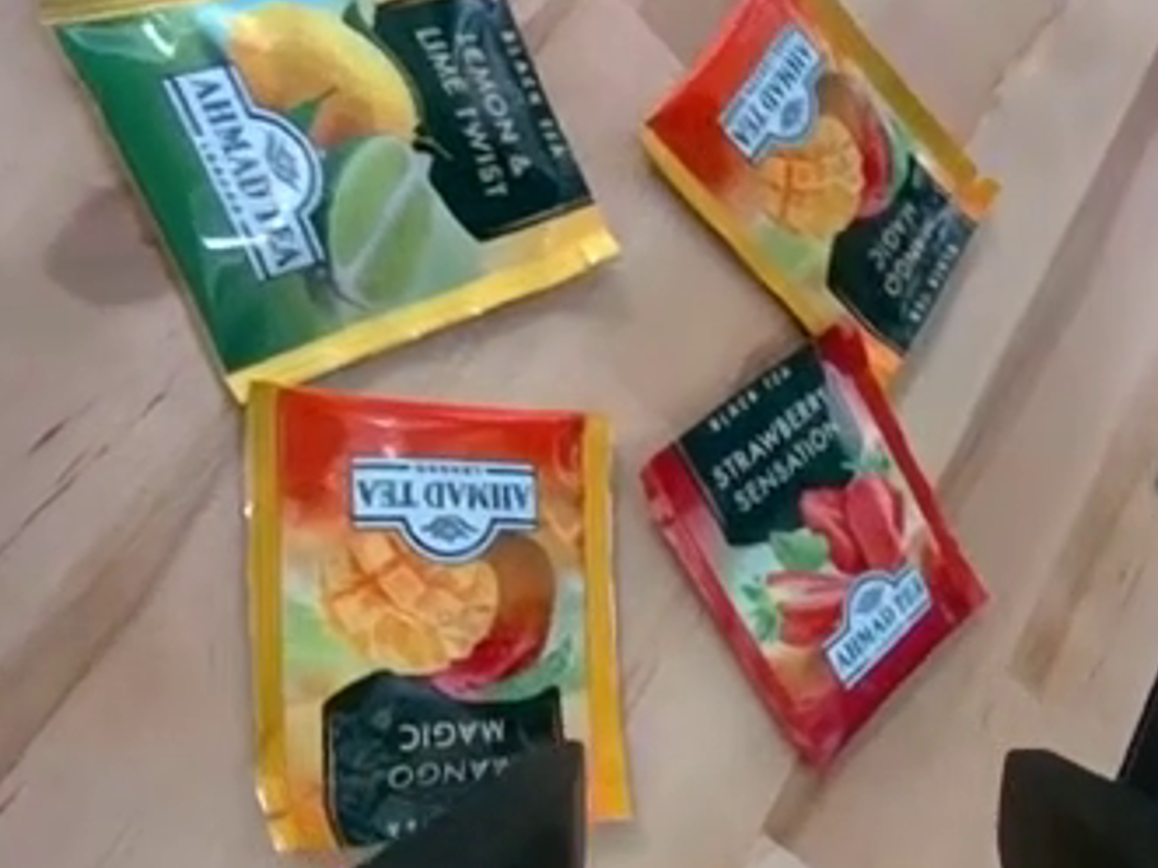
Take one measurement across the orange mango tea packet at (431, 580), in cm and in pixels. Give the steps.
Physical size: about 6.6 cm
Endpoints: (423, 400), (441, 781)
Size in the image = sqrt((441 - 423)^2 + (781 - 400)^2) = 381 px
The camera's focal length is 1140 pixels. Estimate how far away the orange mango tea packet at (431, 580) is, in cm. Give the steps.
Depth = focal length * physical size / size in the image = 1140 * 6.6 / 381 = 19.7 cm
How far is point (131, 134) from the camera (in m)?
0.172
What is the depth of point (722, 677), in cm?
23.3
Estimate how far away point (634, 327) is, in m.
0.224
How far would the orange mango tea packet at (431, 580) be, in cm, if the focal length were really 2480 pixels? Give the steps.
Depth = focal length * physical size / size in the image = 2480 * 6.6 / 381 = 43.0 cm
